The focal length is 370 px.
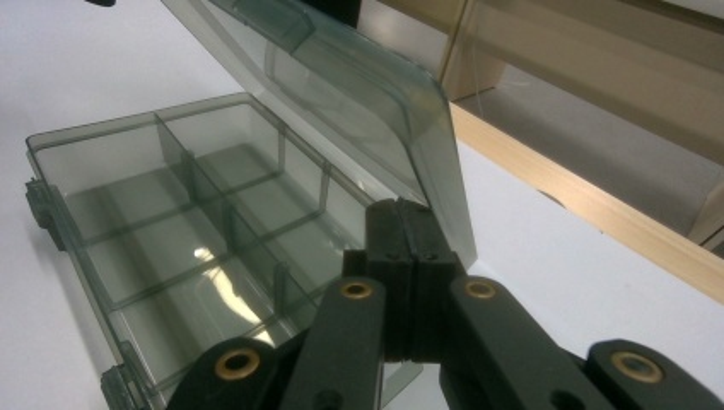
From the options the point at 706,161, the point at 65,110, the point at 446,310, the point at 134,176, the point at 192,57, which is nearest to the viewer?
the point at 446,310

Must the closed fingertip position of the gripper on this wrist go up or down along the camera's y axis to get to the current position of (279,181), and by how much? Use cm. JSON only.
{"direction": "up", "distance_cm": 2.5}

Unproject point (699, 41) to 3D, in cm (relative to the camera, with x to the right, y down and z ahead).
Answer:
(95.1, -46.2, 103.6)

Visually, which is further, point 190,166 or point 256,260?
point 190,166

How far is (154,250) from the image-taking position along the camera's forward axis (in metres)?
0.20

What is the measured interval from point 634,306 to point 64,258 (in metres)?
0.33

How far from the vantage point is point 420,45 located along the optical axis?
7.820ft

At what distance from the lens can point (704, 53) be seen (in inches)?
40.82

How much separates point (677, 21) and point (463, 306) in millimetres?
1438

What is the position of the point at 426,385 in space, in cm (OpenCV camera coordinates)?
(3.1, 8.5, 17.5)

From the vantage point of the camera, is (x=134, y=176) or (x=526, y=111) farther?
(x=526, y=111)

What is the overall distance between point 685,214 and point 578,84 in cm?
67.8

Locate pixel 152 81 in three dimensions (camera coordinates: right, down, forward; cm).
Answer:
(-18.7, -11.3, 33.2)

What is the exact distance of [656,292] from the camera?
9.51 inches

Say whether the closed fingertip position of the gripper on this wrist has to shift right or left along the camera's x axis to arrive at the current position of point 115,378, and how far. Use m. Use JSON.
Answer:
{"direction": "left", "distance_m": 0.090}

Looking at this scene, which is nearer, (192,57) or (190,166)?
(190,166)

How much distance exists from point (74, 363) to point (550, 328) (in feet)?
0.78

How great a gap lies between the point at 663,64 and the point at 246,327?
1433mm

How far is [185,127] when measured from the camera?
9.58 inches

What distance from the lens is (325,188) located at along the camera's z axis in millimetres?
232

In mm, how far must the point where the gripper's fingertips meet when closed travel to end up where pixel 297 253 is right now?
114

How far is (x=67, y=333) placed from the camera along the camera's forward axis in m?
0.16

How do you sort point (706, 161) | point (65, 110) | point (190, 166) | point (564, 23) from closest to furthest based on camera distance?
point (190, 166), point (65, 110), point (564, 23), point (706, 161)

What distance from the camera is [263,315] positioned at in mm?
183

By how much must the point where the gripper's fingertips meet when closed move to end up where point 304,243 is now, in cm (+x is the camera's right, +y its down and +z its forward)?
(-4.2, 1.4, 11.0)

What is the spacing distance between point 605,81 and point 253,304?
146.0 cm

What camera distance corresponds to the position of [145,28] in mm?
408
